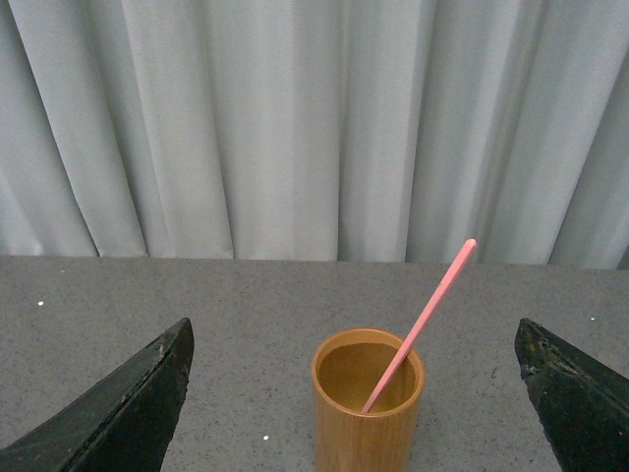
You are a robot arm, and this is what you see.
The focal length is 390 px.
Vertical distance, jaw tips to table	28.5 centimetres
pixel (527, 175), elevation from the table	13.2 centimetres
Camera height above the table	35.6 centimetres
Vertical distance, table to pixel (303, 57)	30.1 centimetres
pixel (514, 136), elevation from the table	18.8 centimetres
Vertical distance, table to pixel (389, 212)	8.4 centimetres
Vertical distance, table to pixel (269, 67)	28.8 centimetres
